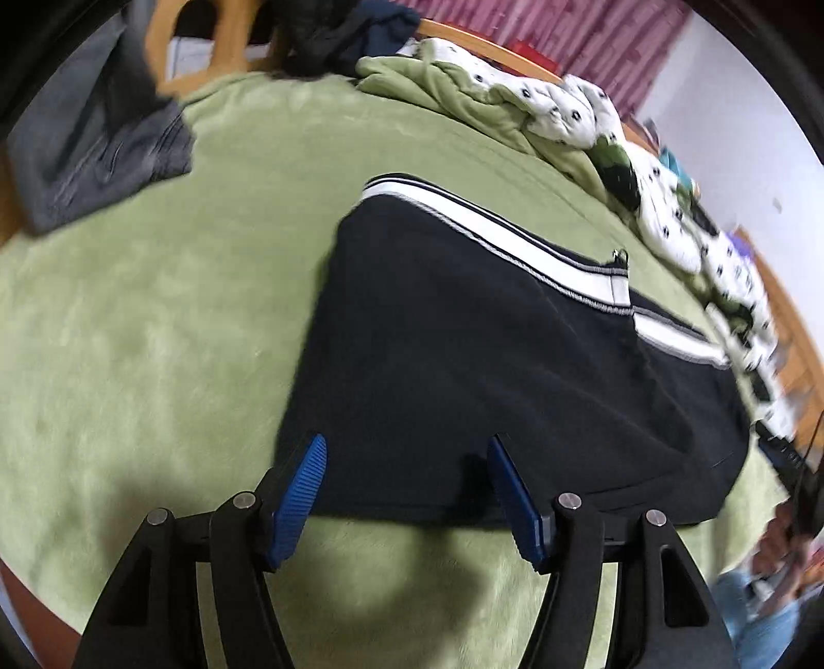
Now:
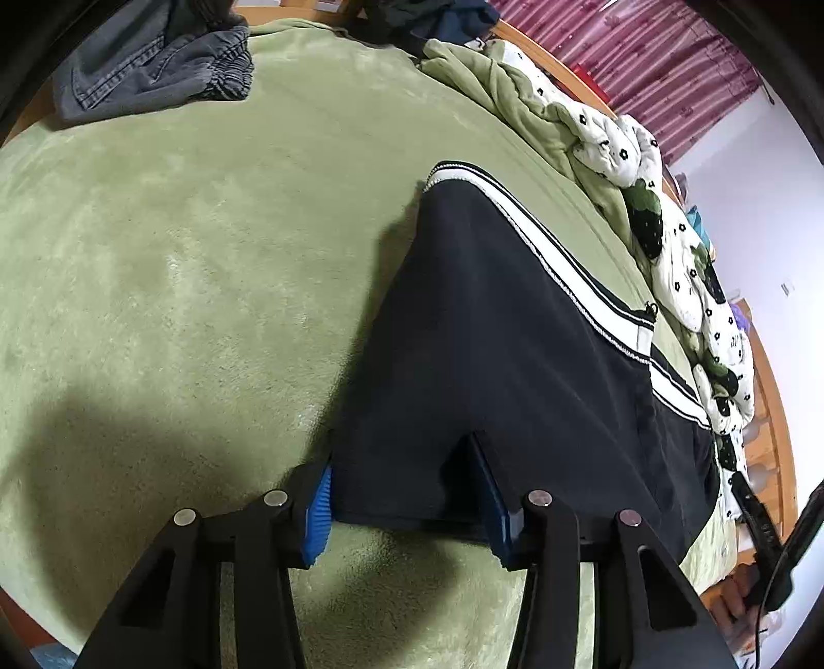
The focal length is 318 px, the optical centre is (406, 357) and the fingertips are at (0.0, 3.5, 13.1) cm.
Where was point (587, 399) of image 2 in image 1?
[556, 364]
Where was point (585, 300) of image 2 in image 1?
[544, 268]
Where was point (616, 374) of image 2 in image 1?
[593, 332]
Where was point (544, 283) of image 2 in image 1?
[490, 264]
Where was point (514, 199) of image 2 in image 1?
[444, 193]
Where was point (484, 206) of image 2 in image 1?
[405, 210]
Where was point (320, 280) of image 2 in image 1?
[269, 318]
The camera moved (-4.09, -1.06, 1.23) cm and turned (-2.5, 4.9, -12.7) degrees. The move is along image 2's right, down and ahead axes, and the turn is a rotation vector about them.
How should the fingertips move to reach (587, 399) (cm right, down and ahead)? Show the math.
Same point in image 1: (556, 364)
Lens distortion: too large to triangulate
Depth ~ 18.7 cm
Right of the camera ~ 12.1 cm
Down from the camera ~ 2.8 cm
From the fingertips = (right, down, depth) - fingertips = (12.1, 2.8, 18.7) - (0.0, 3.5, 13.1) = (12.1, -0.7, 5.6) cm
Between the fingers? no
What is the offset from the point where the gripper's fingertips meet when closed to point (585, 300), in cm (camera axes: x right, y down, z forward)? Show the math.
Same point in image 1: (544, 268)
Lens distortion: too large to triangulate
Depth ~ 23.0 cm
Right of the camera ~ 14.7 cm
Down from the camera ~ -4.7 cm
From the fingertips = (right, down, depth) - fingertips = (14.7, -4.7, 23.0) - (0.0, 3.5, 13.1) = (14.7, -8.2, 9.9) cm
Between the fingers? no
